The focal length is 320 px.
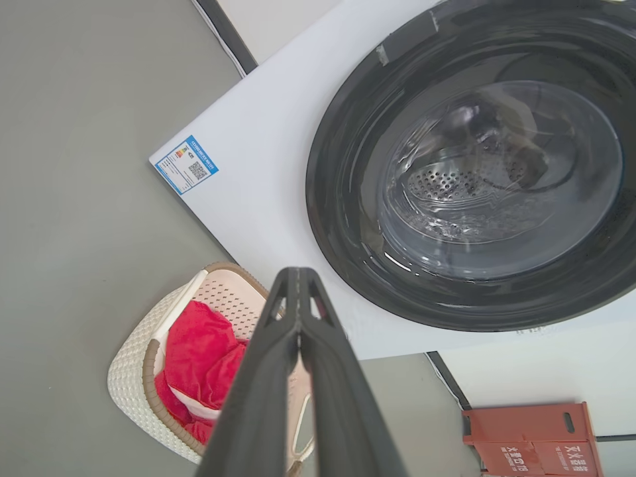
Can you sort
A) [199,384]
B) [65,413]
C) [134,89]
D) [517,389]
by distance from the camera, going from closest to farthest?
[65,413]
[199,384]
[134,89]
[517,389]

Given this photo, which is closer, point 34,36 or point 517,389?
point 34,36

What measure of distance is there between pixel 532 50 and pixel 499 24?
4.9 cm

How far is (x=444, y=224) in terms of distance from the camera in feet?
1.844

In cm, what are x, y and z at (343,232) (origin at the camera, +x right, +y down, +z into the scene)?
(4.0, -0.9, 53.5)

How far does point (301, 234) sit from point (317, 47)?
0.282 meters

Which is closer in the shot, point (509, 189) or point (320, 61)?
point (320, 61)

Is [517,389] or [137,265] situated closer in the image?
[137,265]

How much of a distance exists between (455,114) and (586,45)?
14.2 centimetres

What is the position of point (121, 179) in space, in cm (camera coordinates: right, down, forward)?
(-32.7, -9.8, 53.6)

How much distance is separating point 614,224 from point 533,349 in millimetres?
1271

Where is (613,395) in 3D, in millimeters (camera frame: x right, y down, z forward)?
(1369, 726, 1498)

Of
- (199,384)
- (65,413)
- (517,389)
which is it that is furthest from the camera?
(517,389)

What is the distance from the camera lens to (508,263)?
1.832ft

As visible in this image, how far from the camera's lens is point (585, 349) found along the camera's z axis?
4.621 feet

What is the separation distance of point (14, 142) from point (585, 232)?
0.802 metres

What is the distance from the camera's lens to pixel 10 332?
352 mm

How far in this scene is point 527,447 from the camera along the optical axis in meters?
1.638

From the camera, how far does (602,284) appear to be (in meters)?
0.495

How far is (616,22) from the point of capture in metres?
0.328

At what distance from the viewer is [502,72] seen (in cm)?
38.3

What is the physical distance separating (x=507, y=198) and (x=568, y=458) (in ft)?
6.147

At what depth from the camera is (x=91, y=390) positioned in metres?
0.401
